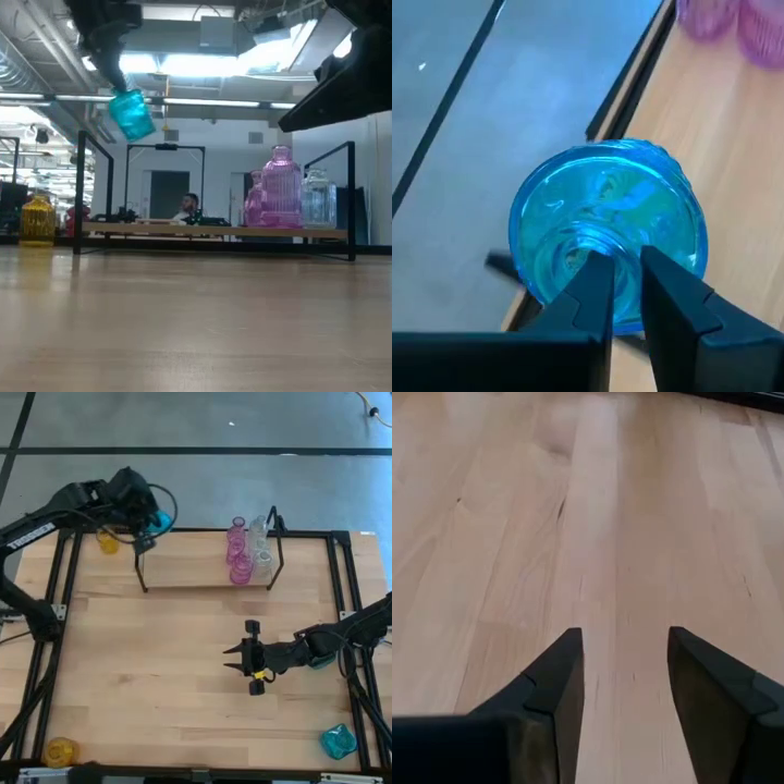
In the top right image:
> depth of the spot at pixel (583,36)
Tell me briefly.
Around 148.7 cm.
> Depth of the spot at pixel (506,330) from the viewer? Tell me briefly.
About 39.9 cm.
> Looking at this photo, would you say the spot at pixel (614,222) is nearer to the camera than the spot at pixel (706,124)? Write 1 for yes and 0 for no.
1
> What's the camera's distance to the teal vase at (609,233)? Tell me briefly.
10.7 cm, roughly.
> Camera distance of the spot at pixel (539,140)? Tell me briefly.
It's about 144.1 cm away.
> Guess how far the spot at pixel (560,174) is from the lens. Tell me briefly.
11.8 cm.
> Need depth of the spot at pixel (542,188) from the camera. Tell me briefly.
11.8 cm or so.
